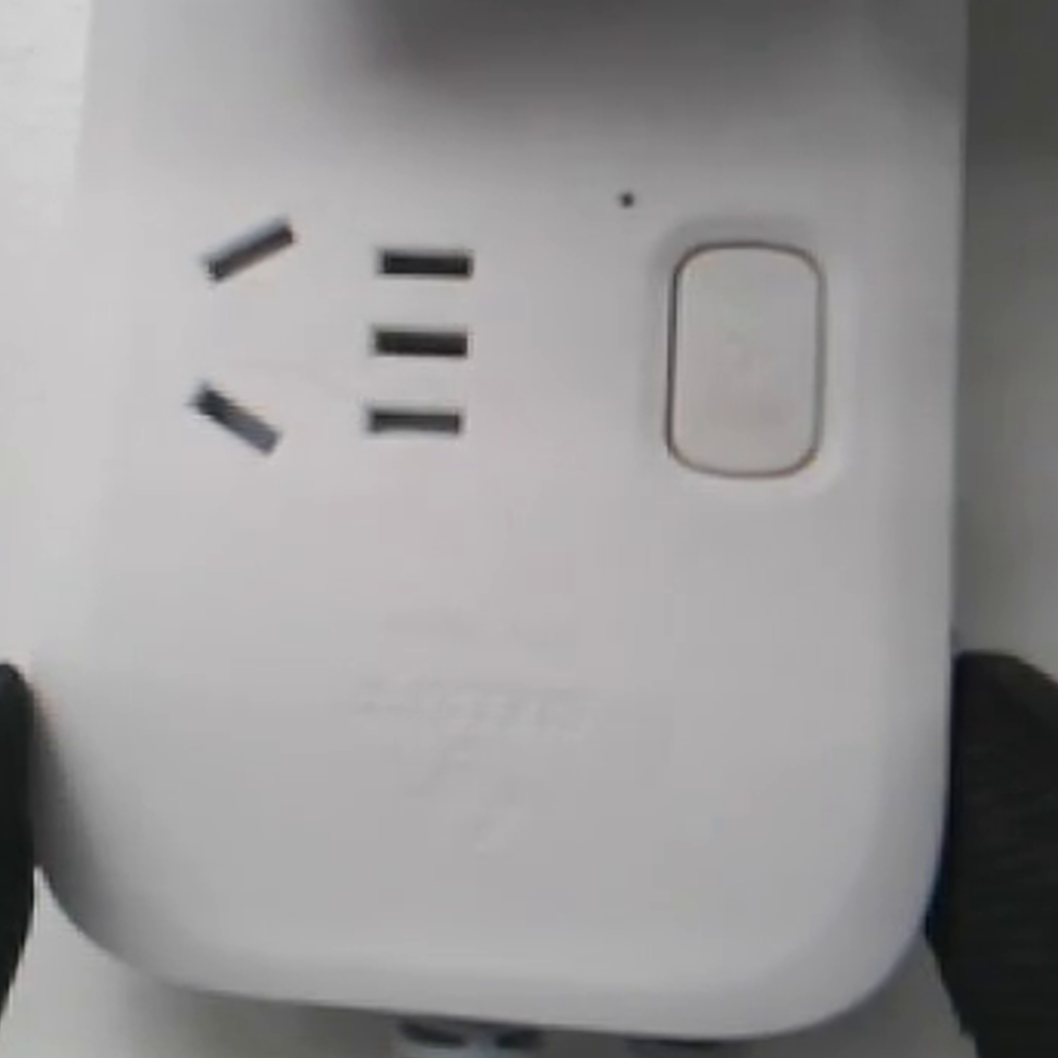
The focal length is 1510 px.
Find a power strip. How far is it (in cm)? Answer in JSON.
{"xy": [493, 656], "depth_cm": 11.1}
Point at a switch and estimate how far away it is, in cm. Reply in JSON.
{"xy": [745, 333], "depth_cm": 11.3}
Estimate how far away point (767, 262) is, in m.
0.114
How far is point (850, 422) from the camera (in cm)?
11.2
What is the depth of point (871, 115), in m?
0.115
